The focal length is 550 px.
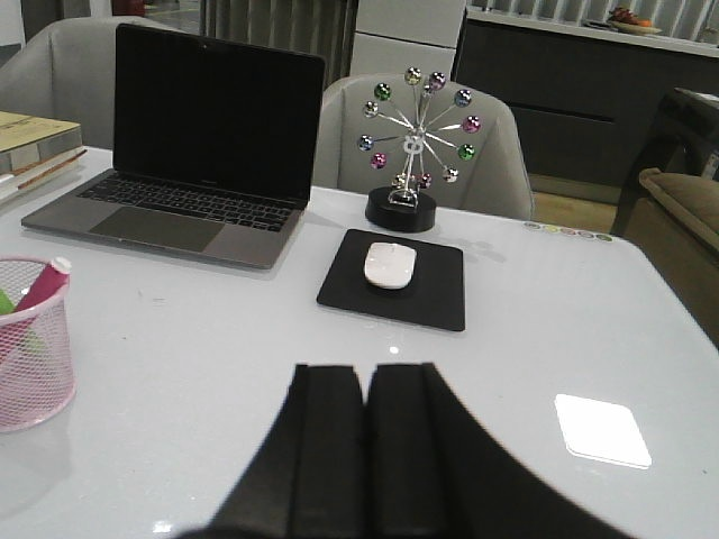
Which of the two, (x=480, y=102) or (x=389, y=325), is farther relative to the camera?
(x=480, y=102)

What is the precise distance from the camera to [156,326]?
1.740ft

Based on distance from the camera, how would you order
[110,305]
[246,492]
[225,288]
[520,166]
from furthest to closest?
[520,166], [225,288], [110,305], [246,492]

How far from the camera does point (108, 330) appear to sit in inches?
20.24

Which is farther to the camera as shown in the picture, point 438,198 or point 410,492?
point 438,198

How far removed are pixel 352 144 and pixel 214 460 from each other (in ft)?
2.469

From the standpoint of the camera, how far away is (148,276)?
60.4 cm

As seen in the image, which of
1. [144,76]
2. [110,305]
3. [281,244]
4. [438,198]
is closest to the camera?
[110,305]

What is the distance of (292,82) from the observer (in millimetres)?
773

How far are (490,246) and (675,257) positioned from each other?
2.825 feet

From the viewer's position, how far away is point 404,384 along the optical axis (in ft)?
0.357

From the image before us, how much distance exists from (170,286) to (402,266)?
261mm

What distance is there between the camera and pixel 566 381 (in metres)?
0.539

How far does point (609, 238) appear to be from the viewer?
88.0cm

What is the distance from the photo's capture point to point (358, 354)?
20.92 inches

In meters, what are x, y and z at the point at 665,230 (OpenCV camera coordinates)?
(0.820, -0.069, 1.479)

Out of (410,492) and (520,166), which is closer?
(410,492)

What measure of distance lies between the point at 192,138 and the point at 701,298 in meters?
1.148

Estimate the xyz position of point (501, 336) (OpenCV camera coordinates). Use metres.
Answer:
(0.156, 0.085, 0.594)

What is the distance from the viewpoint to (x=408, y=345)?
555 millimetres

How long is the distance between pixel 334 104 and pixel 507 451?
996 mm

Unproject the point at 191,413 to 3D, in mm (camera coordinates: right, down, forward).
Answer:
(-130, 124, 438)

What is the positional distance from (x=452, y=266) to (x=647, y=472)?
33.2 centimetres
